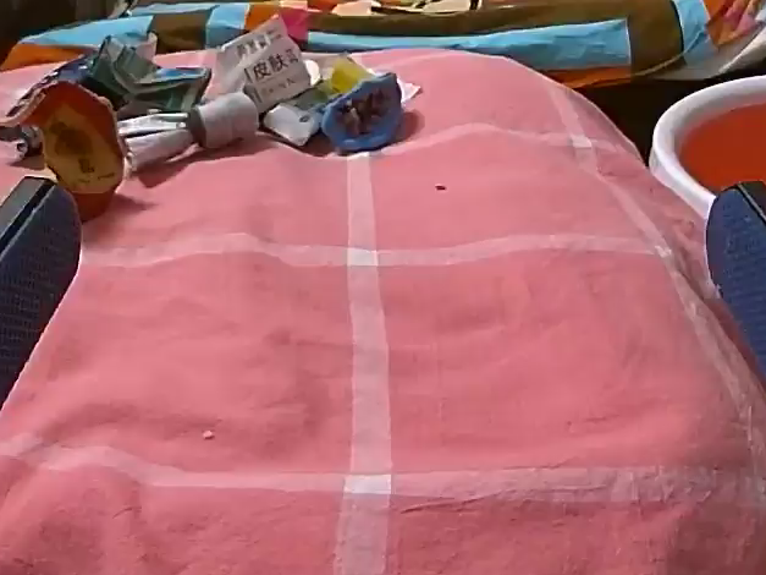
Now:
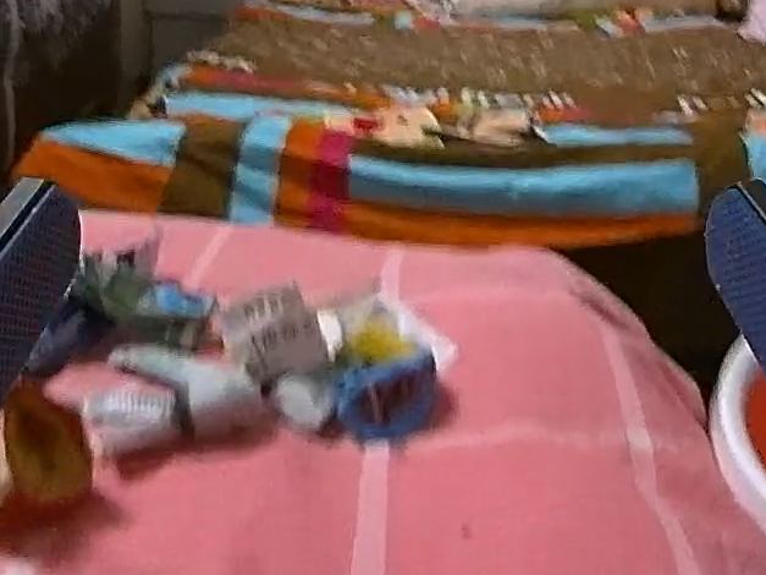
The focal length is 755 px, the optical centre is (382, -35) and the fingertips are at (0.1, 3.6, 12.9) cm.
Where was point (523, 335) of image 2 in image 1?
[474, 82]
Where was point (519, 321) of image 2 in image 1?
[469, 71]
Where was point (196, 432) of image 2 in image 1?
[206, 140]
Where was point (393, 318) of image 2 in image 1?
[362, 68]
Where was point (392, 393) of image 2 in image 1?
[367, 107]
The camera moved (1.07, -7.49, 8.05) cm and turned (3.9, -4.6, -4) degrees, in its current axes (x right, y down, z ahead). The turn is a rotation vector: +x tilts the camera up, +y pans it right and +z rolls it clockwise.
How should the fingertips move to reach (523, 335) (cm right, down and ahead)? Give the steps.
Same point in image 1: (474, 82)
Lens distortion: too large to triangulate
Depth ≈ 30.6 cm
Right of the camera ≈ 6.3 cm
Down from the camera ≈ 16.6 cm
Offset = (right, down, depth) - fingertips = (6.3, 16.6, 30.6) - (0.1, 3.6, 12.9) = (6.2, 13.0, 17.7) cm
Would the fingertips close on that exact spot? no
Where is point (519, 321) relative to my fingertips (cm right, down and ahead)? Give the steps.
Same point in image 1: (469, 71)
Lens distortion: too large to triangulate
Depth ≈ 31.7 cm
Right of the camera ≈ 6.3 cm
Down from the camera ≈ 16.4 cm
Offset = (right, down, depth) - fingertips = (6.3, 16.4, 31.7) - (0.1, 3.6, 12.9) = (6.2, 12.8, 18.8) cm
Would the fingertips close on that exact spot? no
